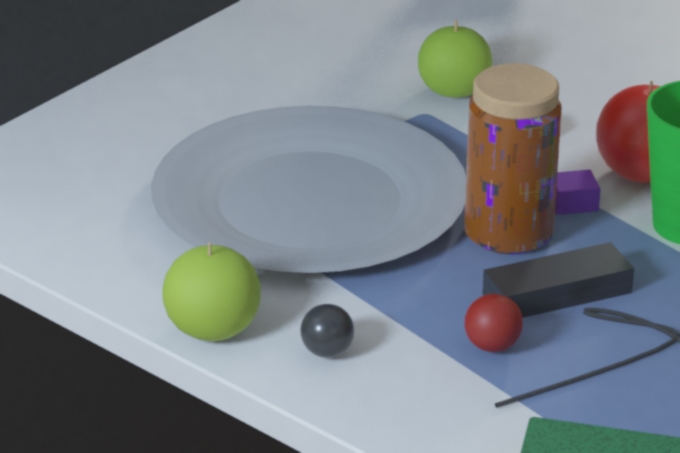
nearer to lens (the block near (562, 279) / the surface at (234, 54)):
the block near (562, 279)
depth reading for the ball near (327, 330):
1.6 metres
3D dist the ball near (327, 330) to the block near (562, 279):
0.2 metres
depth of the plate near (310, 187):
1.8 metres
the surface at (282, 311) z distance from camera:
1.6 metres
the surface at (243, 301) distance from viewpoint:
1.6 metres
